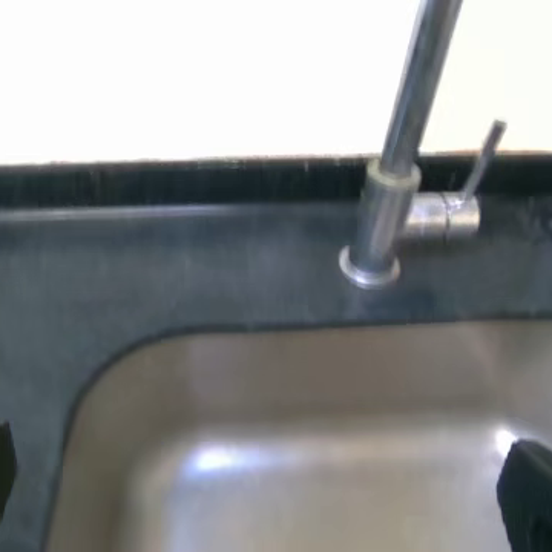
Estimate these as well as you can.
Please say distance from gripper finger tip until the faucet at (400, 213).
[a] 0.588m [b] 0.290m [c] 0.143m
[b] 0.290m
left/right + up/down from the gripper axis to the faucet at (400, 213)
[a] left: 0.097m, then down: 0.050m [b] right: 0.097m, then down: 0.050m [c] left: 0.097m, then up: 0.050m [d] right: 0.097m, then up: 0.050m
[b] right: 0.097m, then down: 0.050m
